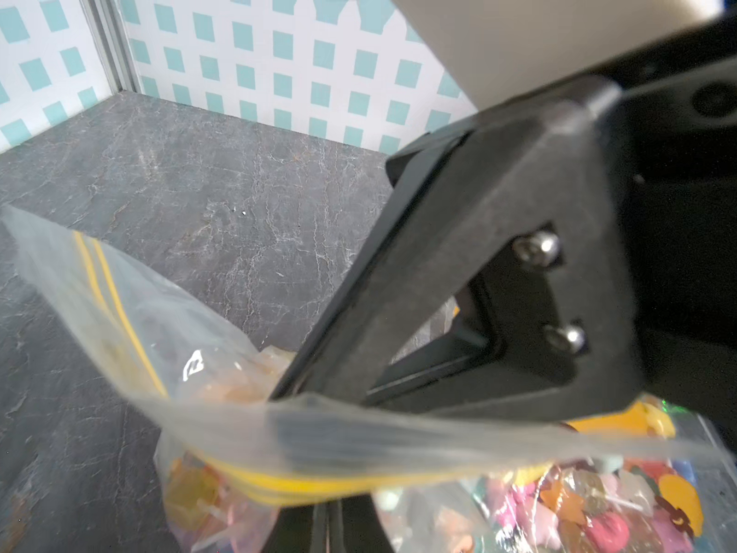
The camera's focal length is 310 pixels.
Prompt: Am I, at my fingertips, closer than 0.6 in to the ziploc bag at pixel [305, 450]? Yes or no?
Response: no

